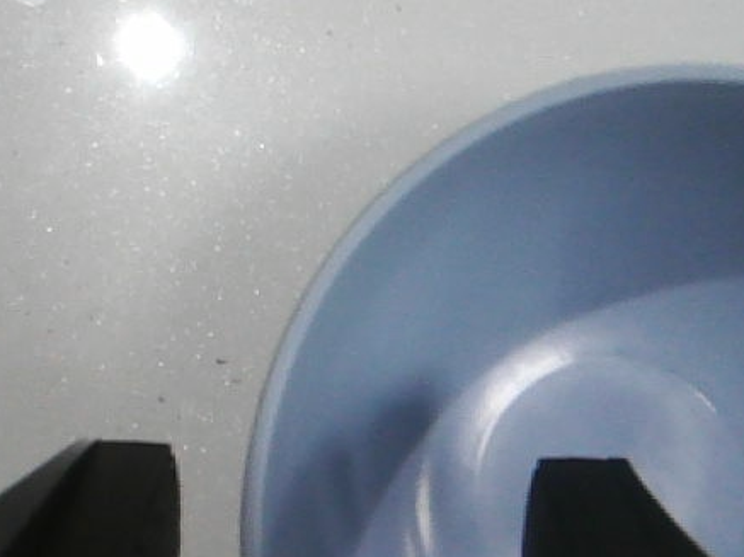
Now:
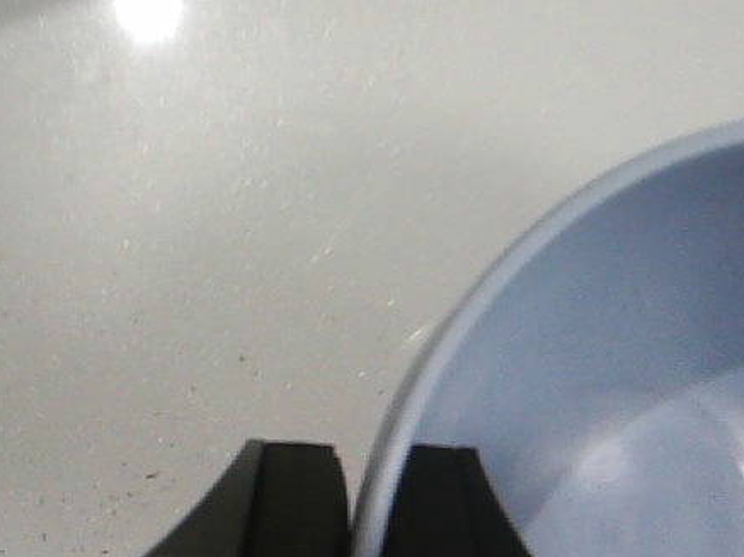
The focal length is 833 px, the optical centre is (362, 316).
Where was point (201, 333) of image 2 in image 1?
[177, 322]
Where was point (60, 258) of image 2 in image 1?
[8, 235]
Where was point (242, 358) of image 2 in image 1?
[226, 352]
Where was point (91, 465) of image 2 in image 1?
hidden
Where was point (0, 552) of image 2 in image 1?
out of view
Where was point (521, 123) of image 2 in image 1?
[556, 70]
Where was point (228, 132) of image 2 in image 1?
[209, 85]
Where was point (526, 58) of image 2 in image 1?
out of view
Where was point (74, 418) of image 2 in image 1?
[23, 426]
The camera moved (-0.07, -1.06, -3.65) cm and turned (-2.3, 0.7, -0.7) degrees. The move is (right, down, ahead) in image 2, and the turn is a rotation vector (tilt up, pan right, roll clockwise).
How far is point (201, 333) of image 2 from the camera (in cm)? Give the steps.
Same point in image 1: (177, 322)
Lens distortion: small
Corrected for the turn = (177, 322) rotated by (2.3, -0.7, 0.7) degrees = (166, 286)
Shift in y = 286 - 333 = -47 px
Pixels from centre = 286 - 316 = -30 px
Depth = (focal length * move down - pixels from centre * move ahead) / shift = (833 * (-1.06) - (-30) * (-3.65)) / (-47) = (-882.98 - 109.5) / (-47) = -992.48 / (-47) = 21.1 cm
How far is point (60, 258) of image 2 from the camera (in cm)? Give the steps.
Same point in image 1: (8, 235)
Lens distortion: small
Corrected for the turn = (8, 235) rotated by (2.3, -0.7, 0.7) degrees = (-5, 196)
Shift in x = -5 - 60 = -65 px
Pixels from centre = -5 - 362 = -367 px
Depth = (focal length * move right - pixels from centre * move ahead) / shift = (833 * (-0.07) - (-367) * (-3.65)) / (-65) = (-58.31 - 1339.55) / (-65) = -1397.86 / (-65) = 21.5 cm
